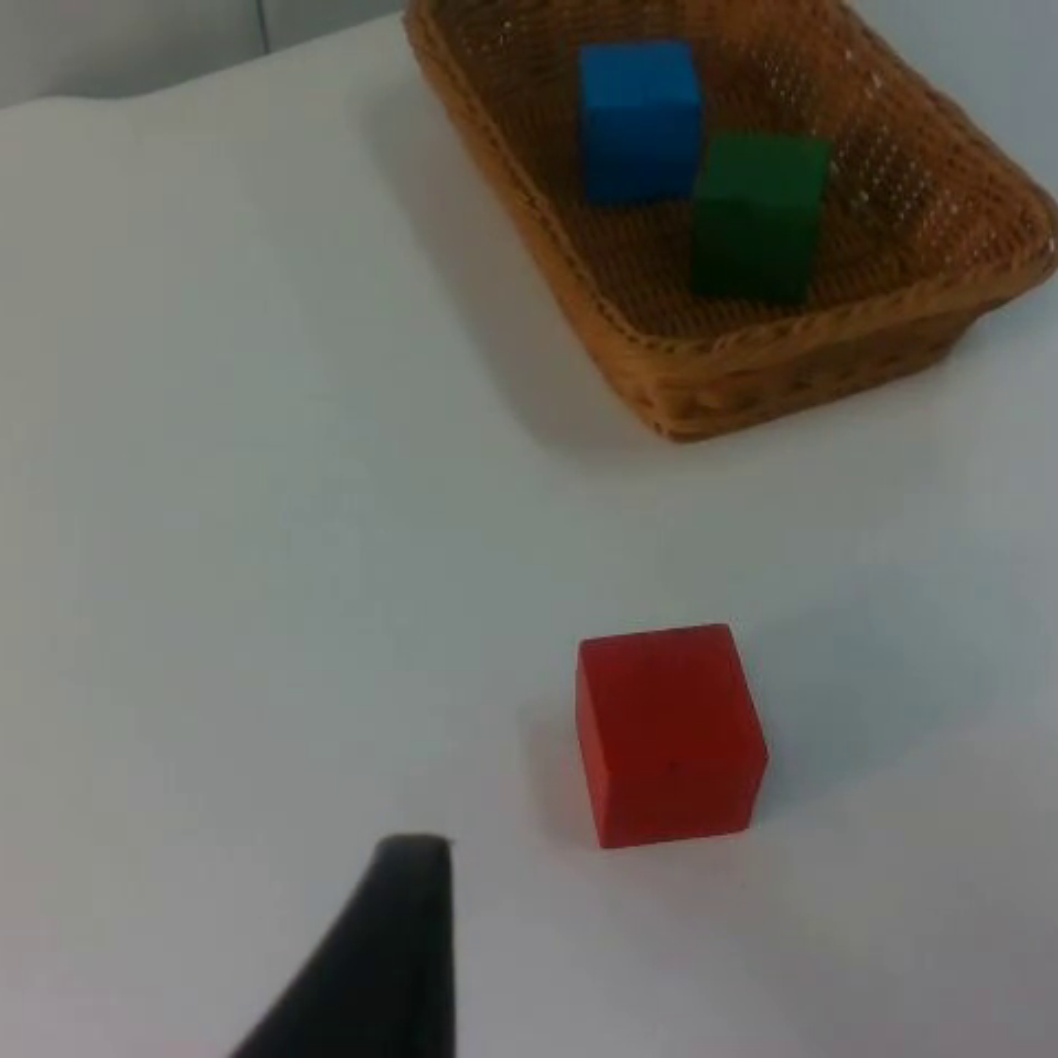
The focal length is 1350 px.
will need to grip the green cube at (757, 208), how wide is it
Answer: Approximately 4.9 centimetres
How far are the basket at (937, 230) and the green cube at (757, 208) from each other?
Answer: Approximately 9.0 centimetres
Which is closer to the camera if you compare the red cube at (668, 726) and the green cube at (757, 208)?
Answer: The red cube
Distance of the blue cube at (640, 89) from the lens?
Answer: Approximately 59.9 centimetres
